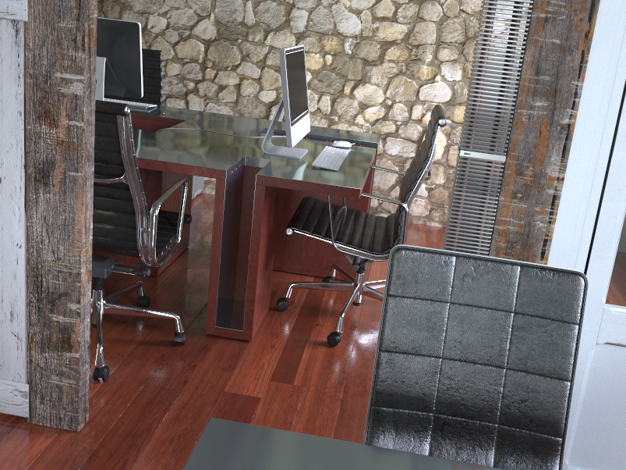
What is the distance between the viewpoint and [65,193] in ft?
6.71

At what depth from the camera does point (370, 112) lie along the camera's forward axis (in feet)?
15.4

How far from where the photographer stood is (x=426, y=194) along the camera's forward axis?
4.79m

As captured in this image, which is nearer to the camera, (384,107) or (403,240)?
(403,240)

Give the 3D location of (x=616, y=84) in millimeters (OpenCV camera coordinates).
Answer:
(736, -363, 1635)

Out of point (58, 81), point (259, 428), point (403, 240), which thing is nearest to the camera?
point (259, 428)

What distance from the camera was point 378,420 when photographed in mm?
1548

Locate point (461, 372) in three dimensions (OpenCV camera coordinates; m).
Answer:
(0.33, 0.30, 1.53)

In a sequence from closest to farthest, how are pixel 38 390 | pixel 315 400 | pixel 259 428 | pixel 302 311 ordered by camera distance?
pixel 259 428
pixel 38 390
pixel 315 400
pixel 302 311

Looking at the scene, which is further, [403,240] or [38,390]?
[403,240]

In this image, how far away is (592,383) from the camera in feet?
6.22

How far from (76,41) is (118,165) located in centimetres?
59

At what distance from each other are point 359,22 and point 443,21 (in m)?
0.56

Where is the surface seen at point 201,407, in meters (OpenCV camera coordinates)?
(-0.39, 0.61, 2.49)

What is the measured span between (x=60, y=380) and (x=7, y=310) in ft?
0.91

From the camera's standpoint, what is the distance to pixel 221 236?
2.85m

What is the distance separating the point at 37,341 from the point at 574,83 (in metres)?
1.75

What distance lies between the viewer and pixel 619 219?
5.68ft

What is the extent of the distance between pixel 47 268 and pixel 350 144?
1745mm

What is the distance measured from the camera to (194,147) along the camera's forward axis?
3.10 metres

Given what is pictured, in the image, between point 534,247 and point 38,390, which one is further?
point 38,390

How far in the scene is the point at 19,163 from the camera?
205 cm

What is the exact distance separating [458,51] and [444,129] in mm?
532
